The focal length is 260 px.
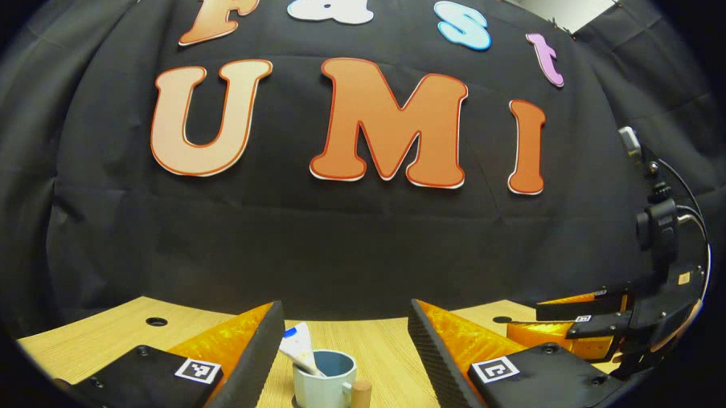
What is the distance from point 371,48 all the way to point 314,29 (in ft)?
0.578

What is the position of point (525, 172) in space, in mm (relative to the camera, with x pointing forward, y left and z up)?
(690, -514, 106)

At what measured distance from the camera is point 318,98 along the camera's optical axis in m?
0.558

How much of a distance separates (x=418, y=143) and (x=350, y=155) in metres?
0.177

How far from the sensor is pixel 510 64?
670 millimetres

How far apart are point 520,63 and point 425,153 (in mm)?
622

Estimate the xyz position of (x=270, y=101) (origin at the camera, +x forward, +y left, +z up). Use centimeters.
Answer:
(53.8, 21.7, 27.6)

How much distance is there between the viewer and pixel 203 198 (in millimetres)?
525

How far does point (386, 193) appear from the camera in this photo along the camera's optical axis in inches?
23.88

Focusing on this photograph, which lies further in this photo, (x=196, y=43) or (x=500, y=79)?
(x=500, y=79)

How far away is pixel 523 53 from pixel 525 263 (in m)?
0.882

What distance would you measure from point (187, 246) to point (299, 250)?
0.946 ft

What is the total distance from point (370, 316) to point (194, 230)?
1.716 feet

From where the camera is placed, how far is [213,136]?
518 millimetres

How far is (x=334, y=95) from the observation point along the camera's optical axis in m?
0.559

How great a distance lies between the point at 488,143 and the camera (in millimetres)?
659

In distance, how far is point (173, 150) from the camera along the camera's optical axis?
1.630 ft

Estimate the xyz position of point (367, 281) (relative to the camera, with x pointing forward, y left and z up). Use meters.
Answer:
(0.623, -0.014, -0.222)

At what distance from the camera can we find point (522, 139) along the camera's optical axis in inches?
26.94
